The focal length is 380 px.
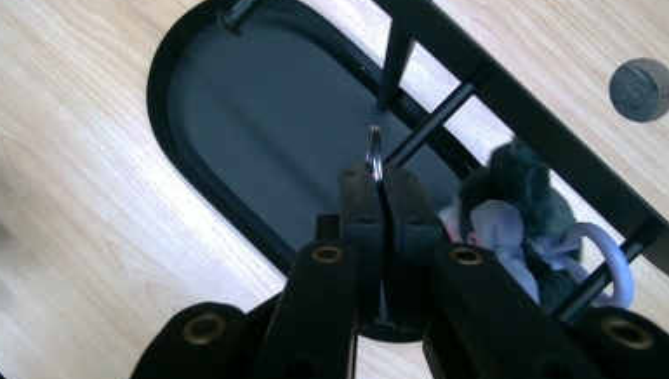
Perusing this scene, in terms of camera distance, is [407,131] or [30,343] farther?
[30,343]

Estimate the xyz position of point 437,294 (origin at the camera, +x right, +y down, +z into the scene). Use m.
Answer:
(0.020, 0.020, 0.073)

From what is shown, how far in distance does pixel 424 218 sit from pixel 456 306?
0.02 metres

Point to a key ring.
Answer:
(374,157)

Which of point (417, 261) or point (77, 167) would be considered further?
point (77, 167)

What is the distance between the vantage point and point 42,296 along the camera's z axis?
314 millimetres

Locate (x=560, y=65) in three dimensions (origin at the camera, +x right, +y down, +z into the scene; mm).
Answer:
(176, -97, 287)

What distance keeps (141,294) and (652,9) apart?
0.46 m

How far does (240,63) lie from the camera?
0.986 ft

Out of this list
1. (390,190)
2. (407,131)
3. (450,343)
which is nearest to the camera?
(450,343)

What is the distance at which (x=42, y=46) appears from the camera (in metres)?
0.31

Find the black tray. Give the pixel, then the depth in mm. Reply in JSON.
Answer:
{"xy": [237, 122], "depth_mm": 301}

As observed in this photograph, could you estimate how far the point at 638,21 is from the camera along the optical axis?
0.28m

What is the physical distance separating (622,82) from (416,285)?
1.008ft

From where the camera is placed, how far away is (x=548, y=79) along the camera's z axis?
28.8 cm

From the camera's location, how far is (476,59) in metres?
0.10

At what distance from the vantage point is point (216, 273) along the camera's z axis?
30.4 cm

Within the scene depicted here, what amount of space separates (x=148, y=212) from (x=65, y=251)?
0.253 feet

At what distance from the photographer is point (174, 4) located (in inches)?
11.99
